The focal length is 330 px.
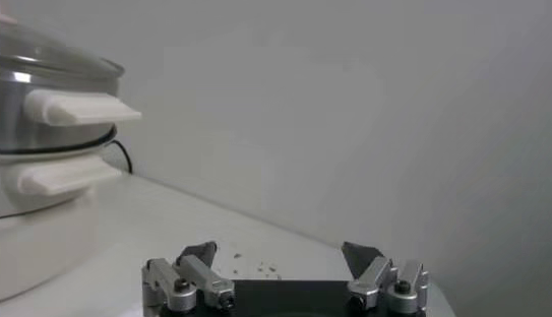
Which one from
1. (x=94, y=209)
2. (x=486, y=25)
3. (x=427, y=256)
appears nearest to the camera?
(x=94, y=209)

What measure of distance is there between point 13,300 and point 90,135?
0.168m

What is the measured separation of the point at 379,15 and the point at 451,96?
16.5cm

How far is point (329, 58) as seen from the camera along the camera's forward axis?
0.547 meters

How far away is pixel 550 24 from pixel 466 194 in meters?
0.261

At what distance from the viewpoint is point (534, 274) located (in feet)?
1.768

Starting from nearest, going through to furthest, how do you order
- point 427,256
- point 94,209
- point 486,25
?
point 94,209 → point 486,25 → point 427,256

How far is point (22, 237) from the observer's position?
0.273 metres

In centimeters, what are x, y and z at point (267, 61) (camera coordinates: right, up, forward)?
(-1.5, 16.4, 57.2)

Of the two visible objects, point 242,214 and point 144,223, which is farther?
point 242,214

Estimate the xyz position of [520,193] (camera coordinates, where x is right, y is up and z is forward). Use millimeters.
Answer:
(379, -55, 522)

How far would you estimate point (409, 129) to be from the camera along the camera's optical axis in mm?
540

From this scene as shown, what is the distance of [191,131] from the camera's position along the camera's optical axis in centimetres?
62.2

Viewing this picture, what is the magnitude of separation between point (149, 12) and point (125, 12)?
0.050m

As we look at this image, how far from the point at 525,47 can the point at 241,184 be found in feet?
1.593

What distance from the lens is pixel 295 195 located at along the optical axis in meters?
0.602

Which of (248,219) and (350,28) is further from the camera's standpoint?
(248,219)

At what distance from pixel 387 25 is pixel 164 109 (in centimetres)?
41.1

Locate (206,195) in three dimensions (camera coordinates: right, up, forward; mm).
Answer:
(-135, -72, 639)

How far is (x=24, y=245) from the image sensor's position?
0.277 metres

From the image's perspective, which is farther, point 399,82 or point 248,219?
point 248,219

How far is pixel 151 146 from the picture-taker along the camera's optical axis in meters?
0.644

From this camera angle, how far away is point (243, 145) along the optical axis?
23.83 inches
